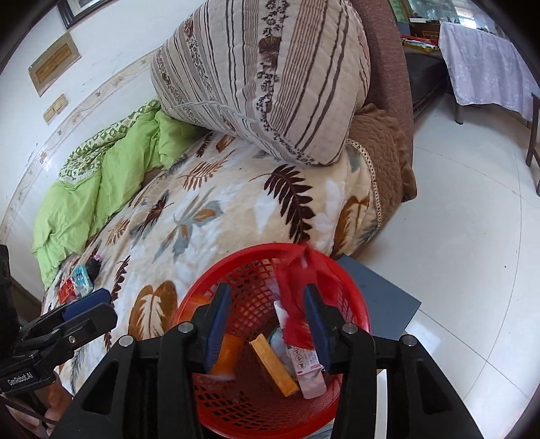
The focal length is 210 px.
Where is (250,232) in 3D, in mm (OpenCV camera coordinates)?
(-21, 0, 284)

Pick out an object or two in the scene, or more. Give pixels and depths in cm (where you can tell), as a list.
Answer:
- orange bar [275, 366]: 22.0 cm
- leaf-print blanket [209, 216]: 33.8 cm
- red wrapper [298, 297]
- white packet [308, 371]: 20.2 cm
- grey board [377, 297]: 30.1 cm

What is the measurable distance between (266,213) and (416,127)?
4.354 ft

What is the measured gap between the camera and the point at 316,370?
201 millimetres

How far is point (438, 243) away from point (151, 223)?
876 mm

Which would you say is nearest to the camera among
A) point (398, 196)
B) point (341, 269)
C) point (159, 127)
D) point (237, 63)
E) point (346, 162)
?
point (341, 269)

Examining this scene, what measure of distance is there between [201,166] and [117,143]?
56.8cm

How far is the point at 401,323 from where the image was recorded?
0.256 m

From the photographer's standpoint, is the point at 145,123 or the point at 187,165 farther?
the point at 145,123

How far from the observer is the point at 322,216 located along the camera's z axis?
0.978 feet

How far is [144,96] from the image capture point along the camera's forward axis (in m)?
0.799

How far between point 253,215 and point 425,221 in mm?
683

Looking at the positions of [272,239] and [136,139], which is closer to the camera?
[272,239]

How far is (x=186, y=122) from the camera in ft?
2.254

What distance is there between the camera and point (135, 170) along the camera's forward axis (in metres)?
0.662

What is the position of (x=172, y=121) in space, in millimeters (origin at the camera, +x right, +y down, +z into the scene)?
(-363, -430, 654)

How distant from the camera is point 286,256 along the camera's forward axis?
0.221 meters

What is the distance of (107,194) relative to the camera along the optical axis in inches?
25.85
